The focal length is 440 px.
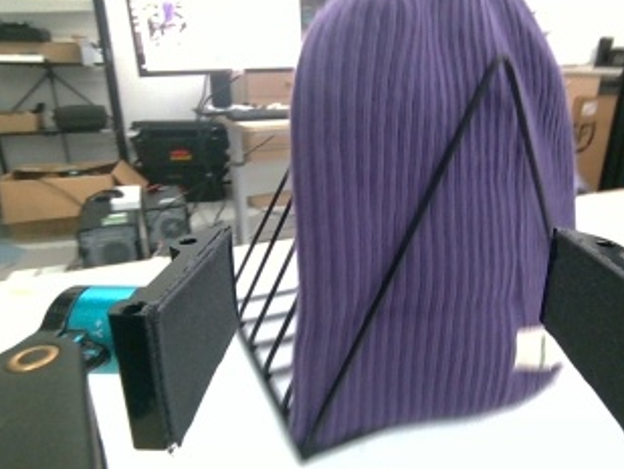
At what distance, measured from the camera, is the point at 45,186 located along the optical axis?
2.214 metres

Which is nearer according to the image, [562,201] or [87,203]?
[562,201]

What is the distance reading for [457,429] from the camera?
0.220m

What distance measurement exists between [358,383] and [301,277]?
6.0cm

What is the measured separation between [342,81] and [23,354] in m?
0.143

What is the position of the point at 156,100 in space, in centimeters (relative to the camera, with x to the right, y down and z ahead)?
(-98.4, -85.7, 287.1)

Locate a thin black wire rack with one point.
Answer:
(267, 302)

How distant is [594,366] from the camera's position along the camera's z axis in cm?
8.1

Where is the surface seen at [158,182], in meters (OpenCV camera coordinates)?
(-0.931, -0.315, 2.760)

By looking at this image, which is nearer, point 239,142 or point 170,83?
point 239,142

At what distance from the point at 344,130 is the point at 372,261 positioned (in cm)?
5.9

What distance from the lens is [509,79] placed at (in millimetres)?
191

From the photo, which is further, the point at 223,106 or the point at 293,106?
the point at 223,106

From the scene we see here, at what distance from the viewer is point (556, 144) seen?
22.6 centimetres

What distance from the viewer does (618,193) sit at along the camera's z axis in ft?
2.272

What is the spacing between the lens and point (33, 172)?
2.405 m

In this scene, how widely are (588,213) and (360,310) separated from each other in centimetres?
48.7

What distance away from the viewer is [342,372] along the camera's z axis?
0.200m
